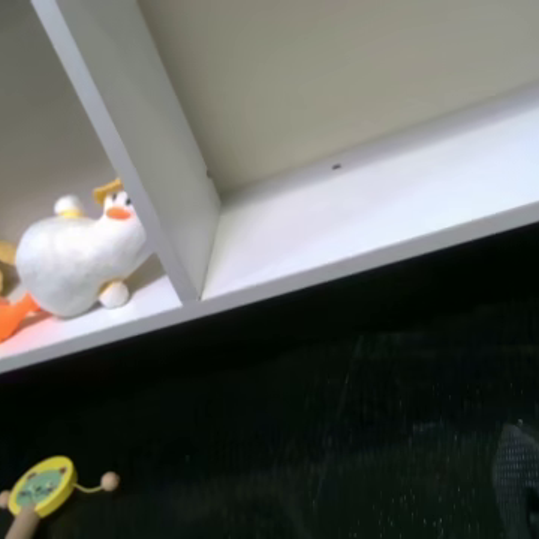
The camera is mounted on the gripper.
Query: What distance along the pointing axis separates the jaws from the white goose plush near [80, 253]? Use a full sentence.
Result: The approach-axis offset between the TCP and the white goose plush near [80, 253] is 23.9 cm.
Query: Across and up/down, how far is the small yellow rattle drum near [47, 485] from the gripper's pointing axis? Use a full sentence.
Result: Aligning the claw with the small yellow rattle drum near [47, 485] in the gripper frame takes 11.4 cm left and 21.6 cm down.
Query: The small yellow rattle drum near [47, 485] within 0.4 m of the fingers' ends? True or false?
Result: true
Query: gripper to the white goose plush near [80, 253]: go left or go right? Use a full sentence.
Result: With respect to the fingers, the white goose plush near [80, 253] is located on the left.
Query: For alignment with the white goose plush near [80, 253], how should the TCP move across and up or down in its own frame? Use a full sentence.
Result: To line the gripper up with the white goose plush near [80, 253] in its own frame, it should move 9.3 cm left and 7.4 cm down.
